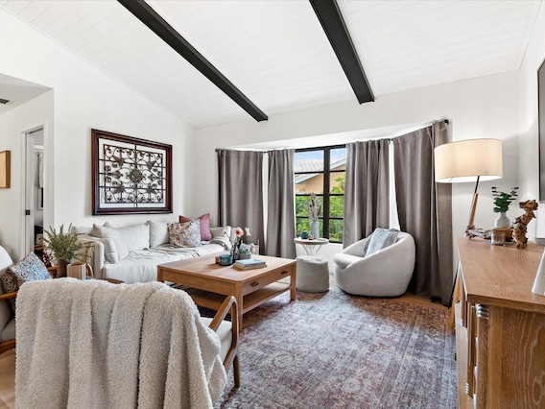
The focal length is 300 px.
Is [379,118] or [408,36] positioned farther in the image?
[379,118]

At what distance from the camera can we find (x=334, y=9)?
245 cm

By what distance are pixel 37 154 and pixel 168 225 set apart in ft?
7.29

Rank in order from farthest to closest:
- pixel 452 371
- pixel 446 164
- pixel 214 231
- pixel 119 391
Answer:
1. pixel 214 231
2. pixel 446 164
3. pixel 452 371
4. pixel 119 391

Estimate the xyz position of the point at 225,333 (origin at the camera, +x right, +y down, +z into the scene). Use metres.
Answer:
(-0.25, 0.70, 1.61)

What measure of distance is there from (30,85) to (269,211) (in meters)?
3.54

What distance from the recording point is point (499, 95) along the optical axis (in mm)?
3041

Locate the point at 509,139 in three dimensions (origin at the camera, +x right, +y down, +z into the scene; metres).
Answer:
(2.34, -0.64, 2.99)

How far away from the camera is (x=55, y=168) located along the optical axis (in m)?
3.54

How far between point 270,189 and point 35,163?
11.4 ft

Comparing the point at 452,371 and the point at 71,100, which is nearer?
the point at 452,371

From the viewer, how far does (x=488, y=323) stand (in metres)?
0.83

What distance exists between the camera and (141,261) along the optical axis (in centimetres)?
339

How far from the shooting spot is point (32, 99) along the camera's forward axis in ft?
12.6

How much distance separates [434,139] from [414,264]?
1.47 metres

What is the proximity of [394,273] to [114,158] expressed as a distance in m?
3.93

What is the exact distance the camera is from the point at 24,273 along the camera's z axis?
1.89 meters

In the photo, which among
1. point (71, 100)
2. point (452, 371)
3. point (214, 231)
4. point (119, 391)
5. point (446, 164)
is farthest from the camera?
point (214, 231)

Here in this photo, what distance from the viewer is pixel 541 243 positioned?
823mm

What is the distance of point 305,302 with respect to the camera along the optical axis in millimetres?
3217

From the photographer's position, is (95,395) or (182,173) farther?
(182,173)

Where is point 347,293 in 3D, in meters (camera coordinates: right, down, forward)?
(0.88, 1.04, 3.51)

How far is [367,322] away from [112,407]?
2.23 m
